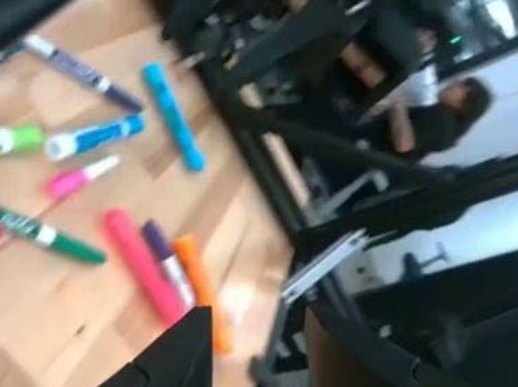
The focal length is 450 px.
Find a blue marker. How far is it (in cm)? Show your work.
Location: (153, 74)
Edges: (148, 66), (199, 169)
Span in pixels = √((199 - 148)² + (169 - 66)²) = 115 px
Physical span ≈ 12.0 cm
Distance from the camera = focal length · physical span / span in pixels = 450 · 12.0 / 115 = 47.0 cm
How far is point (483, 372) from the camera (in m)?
0.635
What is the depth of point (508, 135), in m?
3.656
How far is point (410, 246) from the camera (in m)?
3.741
